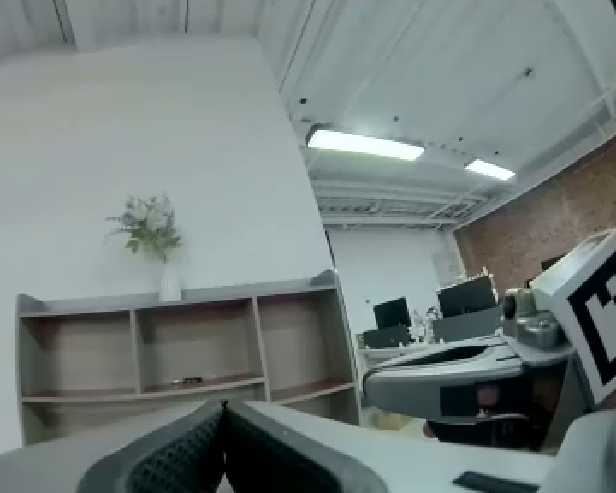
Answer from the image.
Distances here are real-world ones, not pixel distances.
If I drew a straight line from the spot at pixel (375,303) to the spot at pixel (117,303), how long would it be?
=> I'd say 4.45 meters.
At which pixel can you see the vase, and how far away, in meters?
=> (171,283), 0.64 meters
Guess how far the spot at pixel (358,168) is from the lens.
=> Roughly 3.51 meters from the viewpoint.
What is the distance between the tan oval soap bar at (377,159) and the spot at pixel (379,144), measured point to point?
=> I don't see a tan oval soap bar.
